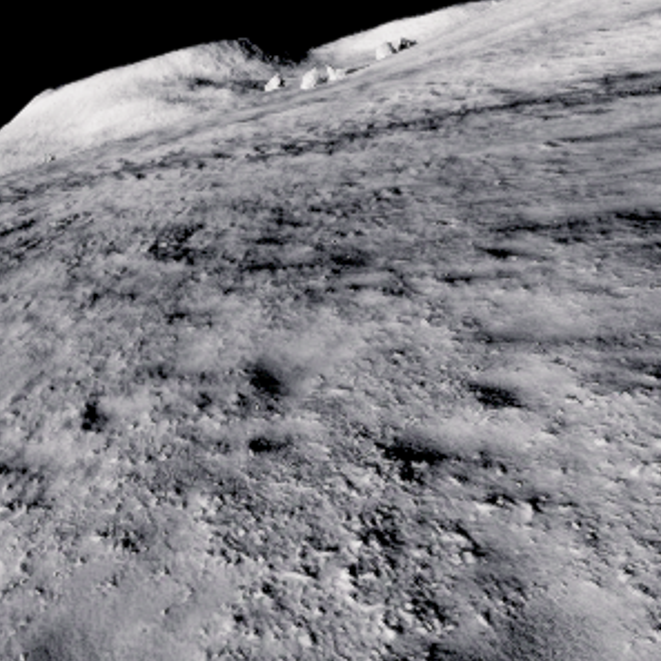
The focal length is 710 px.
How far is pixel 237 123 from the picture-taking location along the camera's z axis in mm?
58843

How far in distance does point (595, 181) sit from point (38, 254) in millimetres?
14481

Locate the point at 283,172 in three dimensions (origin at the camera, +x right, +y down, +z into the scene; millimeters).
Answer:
(-1652, -5447, 23715)

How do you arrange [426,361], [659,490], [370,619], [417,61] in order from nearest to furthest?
[370,619], [659,490], [426,361], [417,61]

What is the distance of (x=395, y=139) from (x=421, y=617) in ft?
73.9

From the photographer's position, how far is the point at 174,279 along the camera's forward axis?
1288cm

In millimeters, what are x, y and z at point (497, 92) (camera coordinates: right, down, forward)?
(7112, -10492, 31107)

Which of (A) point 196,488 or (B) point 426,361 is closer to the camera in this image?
(A) point 196,488

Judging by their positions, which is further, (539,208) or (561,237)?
(539,208)

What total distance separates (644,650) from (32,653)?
3.41 meters

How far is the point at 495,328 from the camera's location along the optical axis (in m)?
7.73

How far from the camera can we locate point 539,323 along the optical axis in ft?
24.9

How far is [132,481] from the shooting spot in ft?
20.5

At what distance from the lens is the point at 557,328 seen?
24.3 ft

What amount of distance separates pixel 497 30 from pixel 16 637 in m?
68.4

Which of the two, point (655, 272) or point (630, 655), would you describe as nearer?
point (630, 655)

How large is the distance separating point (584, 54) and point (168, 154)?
26578 mm

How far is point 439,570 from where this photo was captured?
4.57 m

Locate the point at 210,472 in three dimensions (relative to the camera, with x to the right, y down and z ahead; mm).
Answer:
(-1047, 1165, 6139)

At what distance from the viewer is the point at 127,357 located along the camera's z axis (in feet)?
30.7

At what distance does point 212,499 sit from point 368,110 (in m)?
35.6

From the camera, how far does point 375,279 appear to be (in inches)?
401

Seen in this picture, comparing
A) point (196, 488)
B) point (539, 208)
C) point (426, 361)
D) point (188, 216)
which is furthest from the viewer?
point (188, 216)
